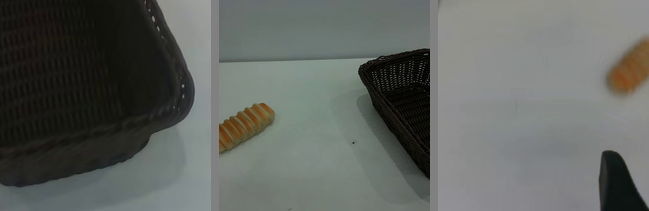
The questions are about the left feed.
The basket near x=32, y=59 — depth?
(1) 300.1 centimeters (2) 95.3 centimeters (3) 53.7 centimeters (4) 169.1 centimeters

(3) 53.7 centimeters

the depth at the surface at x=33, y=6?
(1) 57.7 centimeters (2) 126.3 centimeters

(1) 57.7 centimeters

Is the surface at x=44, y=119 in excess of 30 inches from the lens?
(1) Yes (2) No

(2) No

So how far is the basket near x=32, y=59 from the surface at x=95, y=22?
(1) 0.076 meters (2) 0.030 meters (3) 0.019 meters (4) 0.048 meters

(1) 0.076 meters

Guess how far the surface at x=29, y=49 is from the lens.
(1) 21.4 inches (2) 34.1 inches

(1) 21.4 inches

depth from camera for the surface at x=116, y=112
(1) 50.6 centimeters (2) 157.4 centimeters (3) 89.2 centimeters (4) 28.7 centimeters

(1) 50.6 centimeters

